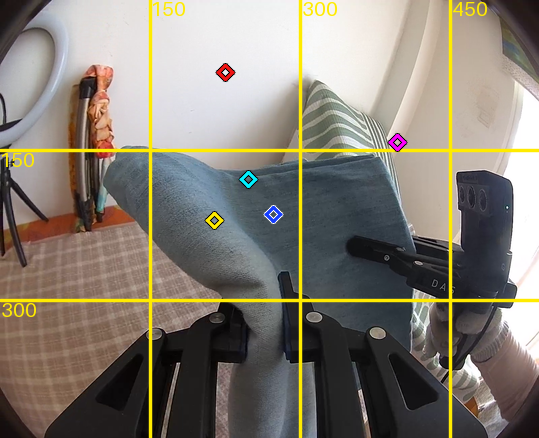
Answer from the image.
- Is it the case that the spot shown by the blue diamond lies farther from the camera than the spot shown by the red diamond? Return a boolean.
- false
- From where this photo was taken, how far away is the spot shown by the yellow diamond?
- around 8.5 centimeters
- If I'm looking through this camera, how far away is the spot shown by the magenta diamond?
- around 91.3 centimeters
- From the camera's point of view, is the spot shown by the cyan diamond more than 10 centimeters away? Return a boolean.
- true
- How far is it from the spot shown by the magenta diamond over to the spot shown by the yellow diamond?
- around 118.7 centimeters
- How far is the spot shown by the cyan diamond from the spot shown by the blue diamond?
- around 3.5 centimeters
